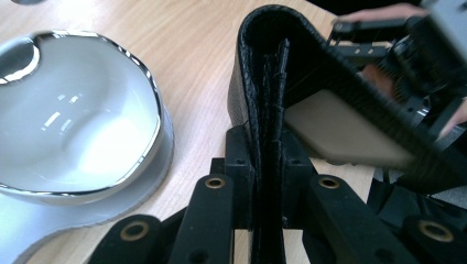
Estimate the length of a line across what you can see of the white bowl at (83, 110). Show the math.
Real size ≈ 13.0 cm
Opposite edges: (83, 32), (83, 201)
Size in the image = 201 - 32 = 169 px
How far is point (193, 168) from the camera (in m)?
0.27
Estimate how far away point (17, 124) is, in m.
0.19
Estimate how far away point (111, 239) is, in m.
0.06
